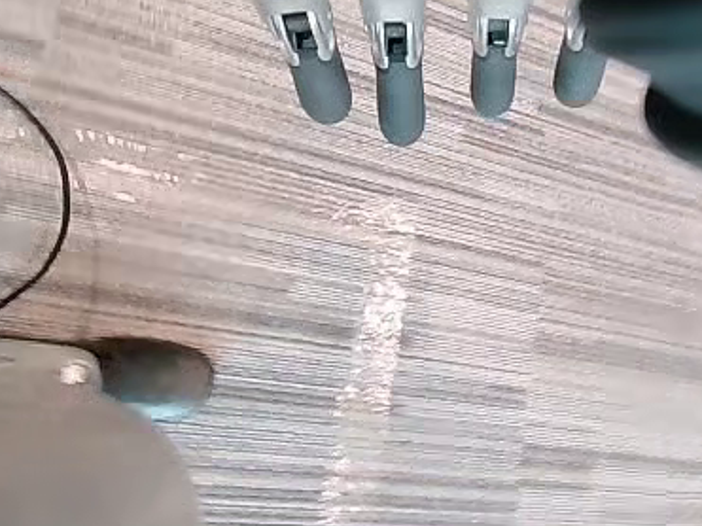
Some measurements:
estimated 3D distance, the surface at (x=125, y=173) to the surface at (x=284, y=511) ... 35.3 centimeters.
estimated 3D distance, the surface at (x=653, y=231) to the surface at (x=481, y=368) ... 30.9 centimeters.
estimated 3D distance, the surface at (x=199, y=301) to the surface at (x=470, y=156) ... 32.9 centimeters.
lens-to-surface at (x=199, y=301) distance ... 57.2 centimeters.
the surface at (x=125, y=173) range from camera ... 56.0 centimeters.
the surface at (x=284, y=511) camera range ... 58.8 centimeters.
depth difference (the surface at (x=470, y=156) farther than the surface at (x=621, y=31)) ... 58.6 centimeters.
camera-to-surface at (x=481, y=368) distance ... 64.0 centimeters.
